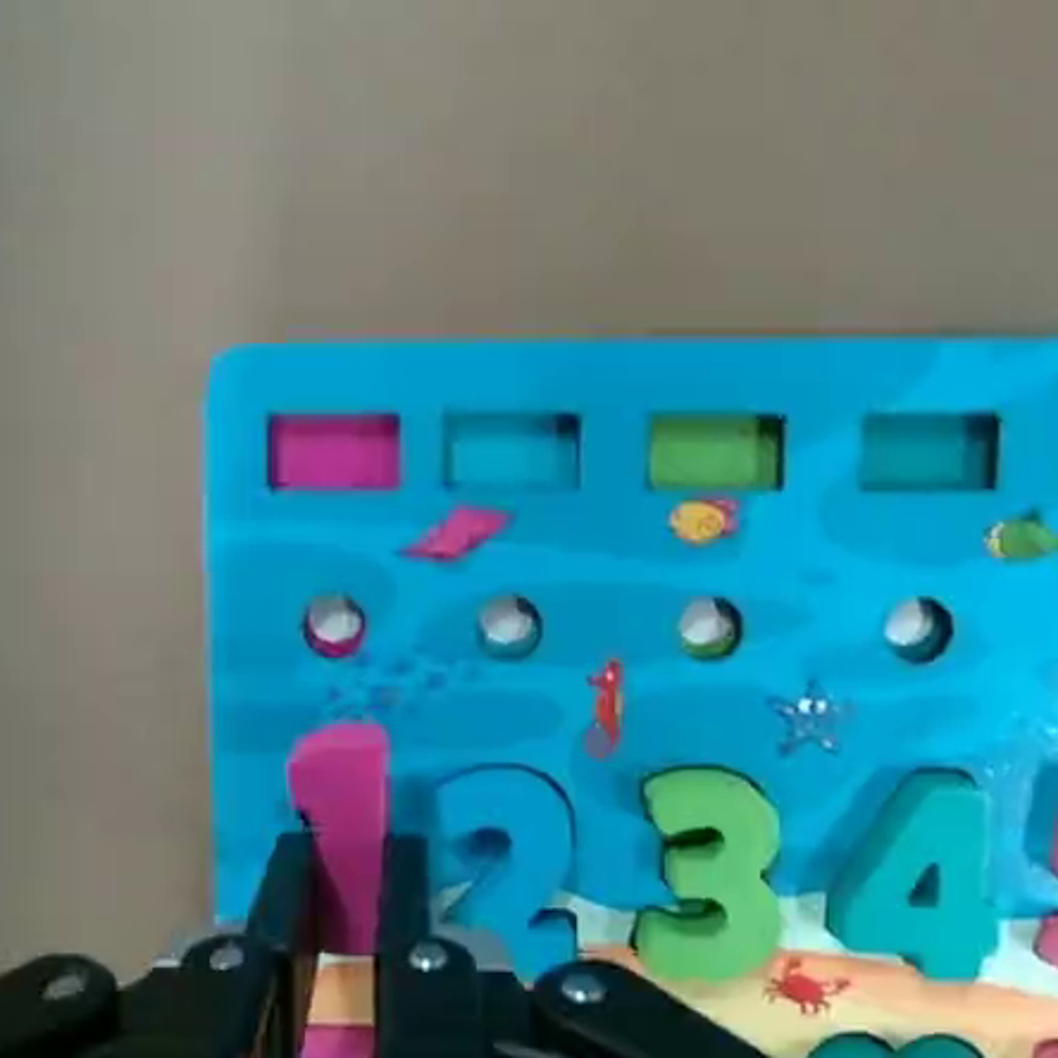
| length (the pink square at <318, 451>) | 24 mm |
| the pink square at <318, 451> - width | 14 mm |
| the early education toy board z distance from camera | 174 mm |
